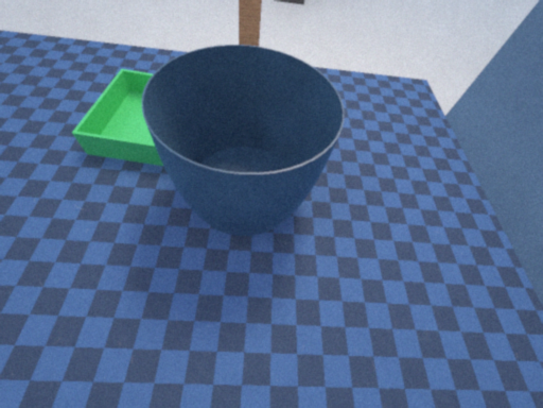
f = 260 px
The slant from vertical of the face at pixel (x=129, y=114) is 90°.
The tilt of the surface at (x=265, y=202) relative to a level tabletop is 87°.
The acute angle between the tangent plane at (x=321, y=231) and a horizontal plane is 0°.
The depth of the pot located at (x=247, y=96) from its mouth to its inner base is 14.6 centimeters.
